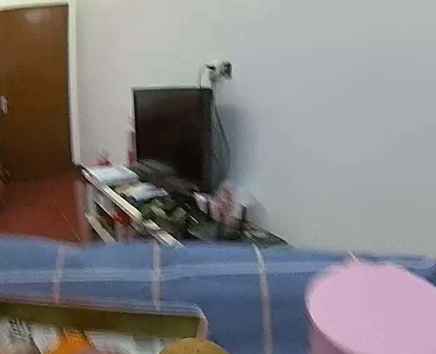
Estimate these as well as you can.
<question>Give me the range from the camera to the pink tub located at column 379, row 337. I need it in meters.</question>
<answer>Close to 0.186 meters.</answer>
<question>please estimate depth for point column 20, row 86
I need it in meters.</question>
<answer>I'd say 3.838 meters.</answer>
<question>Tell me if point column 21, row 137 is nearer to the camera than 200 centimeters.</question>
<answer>No</answer>
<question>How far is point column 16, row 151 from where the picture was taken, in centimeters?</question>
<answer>About 391.5 centimeters.</answer>
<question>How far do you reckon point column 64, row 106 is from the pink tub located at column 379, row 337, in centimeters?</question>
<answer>About 447.5 centimeters.</answer>
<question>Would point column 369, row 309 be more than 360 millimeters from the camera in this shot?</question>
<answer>No</answer>
